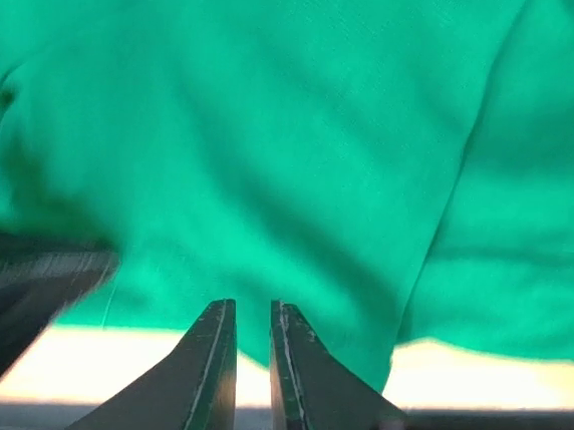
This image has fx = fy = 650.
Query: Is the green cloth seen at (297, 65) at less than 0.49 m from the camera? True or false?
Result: true
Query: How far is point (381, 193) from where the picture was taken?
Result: ~0.209 m
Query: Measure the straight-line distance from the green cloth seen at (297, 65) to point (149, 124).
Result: ~0.059 m
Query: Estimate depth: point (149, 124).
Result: ~0.228 m
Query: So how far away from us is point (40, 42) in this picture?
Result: ~0.228 m
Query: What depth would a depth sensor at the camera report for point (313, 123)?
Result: ~0.208 m
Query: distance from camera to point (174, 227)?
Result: ~0.240 m
